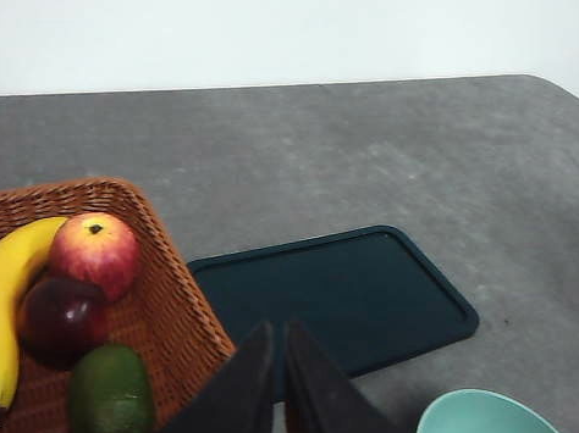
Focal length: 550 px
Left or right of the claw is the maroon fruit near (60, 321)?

left

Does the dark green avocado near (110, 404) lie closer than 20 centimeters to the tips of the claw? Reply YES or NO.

NO

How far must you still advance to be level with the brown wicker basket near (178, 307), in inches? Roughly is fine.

11 inches

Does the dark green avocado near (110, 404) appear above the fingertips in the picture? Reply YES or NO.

NO

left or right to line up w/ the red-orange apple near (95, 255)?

left

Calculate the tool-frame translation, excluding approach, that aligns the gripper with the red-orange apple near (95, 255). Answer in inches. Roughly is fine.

left by 6 inches, down by 5 inches

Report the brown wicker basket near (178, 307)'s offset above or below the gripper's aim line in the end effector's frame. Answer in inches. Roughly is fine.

down by 6 inches

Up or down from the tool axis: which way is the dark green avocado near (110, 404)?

down

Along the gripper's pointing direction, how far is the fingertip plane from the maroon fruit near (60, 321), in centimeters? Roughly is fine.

23 centimeters

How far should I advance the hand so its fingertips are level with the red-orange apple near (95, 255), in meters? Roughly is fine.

0.29 meters

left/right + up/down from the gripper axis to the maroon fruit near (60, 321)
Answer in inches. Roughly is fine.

left by 6 inches, down by 6 inches

